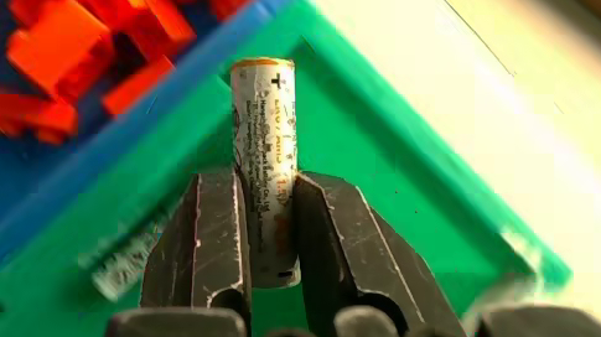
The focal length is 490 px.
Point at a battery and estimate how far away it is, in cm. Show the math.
Position in the image: (263, 81)
Edge pixels: (262, 58), (270, 287)
Apparent size = sqrt((270 - 262)**2 + (287 - 58)**2) = 229 px
Actual size ~ 4.9 cm
Depth = focal length * actual size / apparent size = 490 * 4.9 / 229 = 10.5 cm
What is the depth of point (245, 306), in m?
0.07
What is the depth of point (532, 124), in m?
0.22
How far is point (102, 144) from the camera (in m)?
0.14
